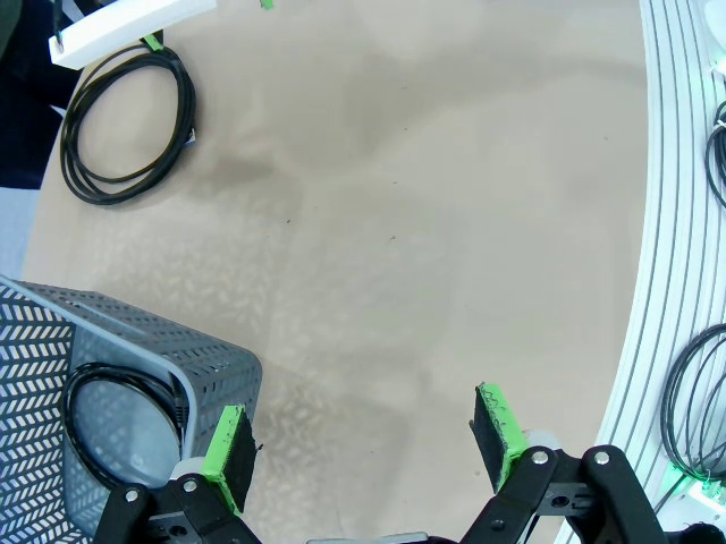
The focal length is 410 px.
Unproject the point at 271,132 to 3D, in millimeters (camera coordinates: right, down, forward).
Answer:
(-76, -122, 324)

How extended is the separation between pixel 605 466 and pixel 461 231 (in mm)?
240

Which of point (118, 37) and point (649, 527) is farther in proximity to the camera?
point (118, 37)

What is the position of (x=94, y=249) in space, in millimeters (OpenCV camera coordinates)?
(-258, -27, 337)

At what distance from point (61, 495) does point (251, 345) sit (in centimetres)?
31.2

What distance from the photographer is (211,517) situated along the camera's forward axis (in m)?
0.08

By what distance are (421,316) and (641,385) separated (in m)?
0.35

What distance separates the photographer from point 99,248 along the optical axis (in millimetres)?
337

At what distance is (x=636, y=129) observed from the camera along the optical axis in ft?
0.96

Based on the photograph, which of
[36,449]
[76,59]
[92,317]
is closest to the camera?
[76,59]

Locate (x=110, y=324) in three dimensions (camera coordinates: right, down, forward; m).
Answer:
(-0.161, 0.030, 0.227)

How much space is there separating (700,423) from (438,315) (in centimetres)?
45.1

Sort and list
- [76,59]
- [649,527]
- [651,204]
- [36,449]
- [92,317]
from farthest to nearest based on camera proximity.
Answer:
[651,204] > [36,449] > [92,317] > [76,59] > [649,527]

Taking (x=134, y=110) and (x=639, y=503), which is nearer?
(x=639, y=503)

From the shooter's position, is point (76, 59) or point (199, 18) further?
point (199, 18)

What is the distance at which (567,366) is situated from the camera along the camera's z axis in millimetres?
293

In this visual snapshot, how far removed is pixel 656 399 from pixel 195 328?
1.773 feet

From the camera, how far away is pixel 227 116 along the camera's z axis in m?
0.33

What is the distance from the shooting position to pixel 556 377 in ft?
0.96

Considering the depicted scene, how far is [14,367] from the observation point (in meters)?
0.26

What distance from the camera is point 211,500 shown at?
0.08m

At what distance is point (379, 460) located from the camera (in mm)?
303

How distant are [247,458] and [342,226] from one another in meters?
0.22
